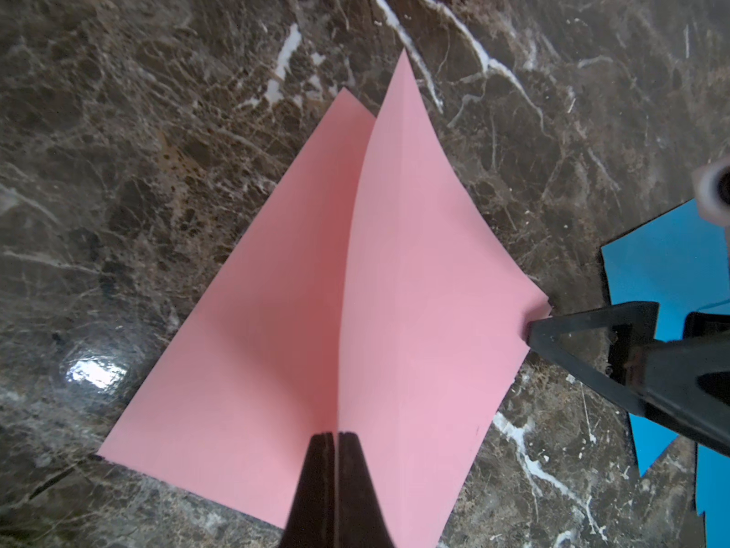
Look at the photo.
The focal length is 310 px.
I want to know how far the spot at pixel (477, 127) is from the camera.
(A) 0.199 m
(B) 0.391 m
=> A
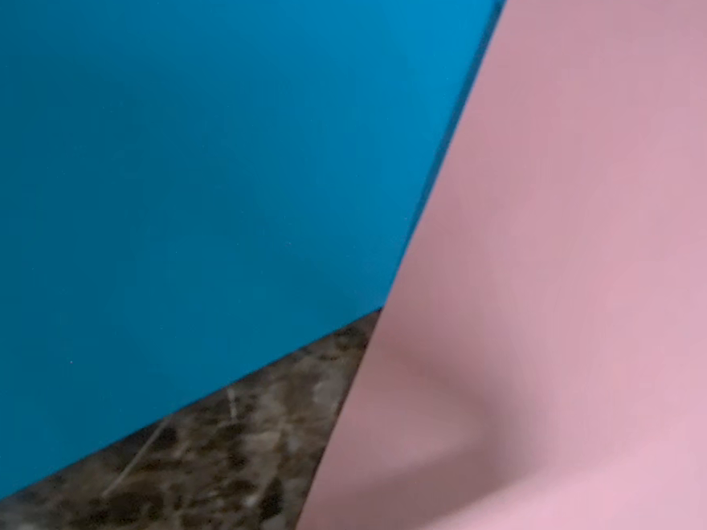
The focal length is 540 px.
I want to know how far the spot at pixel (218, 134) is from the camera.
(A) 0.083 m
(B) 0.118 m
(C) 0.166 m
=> A
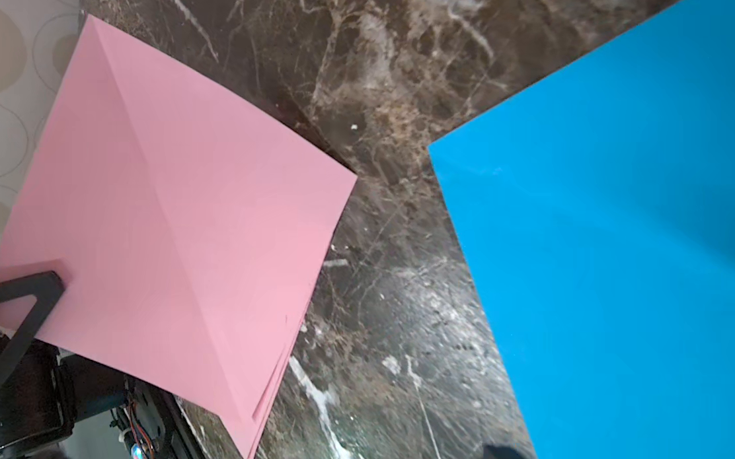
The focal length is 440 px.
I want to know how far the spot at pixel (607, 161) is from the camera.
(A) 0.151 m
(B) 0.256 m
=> A
